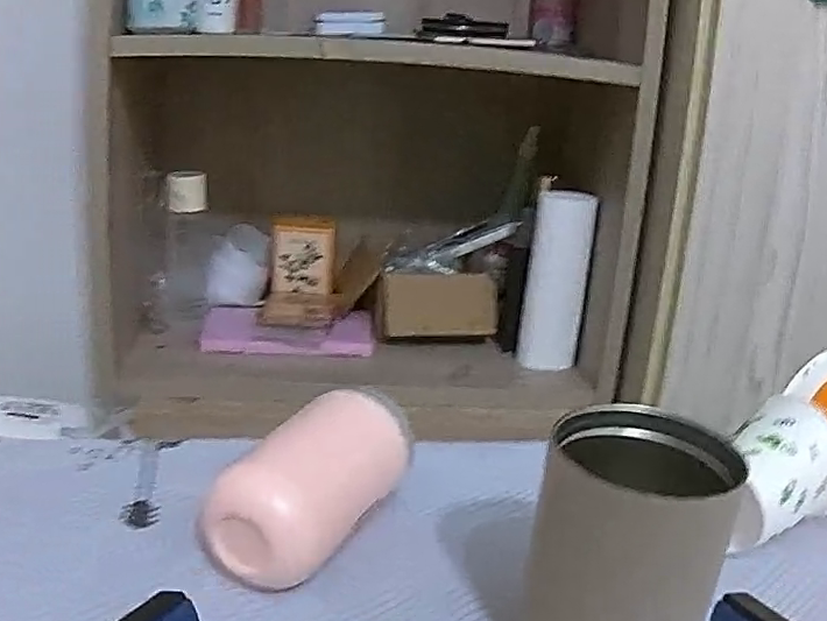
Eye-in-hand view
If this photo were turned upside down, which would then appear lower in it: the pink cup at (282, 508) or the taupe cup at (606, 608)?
The pink cup.

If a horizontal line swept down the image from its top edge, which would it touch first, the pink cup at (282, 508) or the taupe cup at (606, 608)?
The pink cup.

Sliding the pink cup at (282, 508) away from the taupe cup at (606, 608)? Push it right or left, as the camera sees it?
Left.

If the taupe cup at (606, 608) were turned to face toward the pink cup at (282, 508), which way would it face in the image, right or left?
Left.

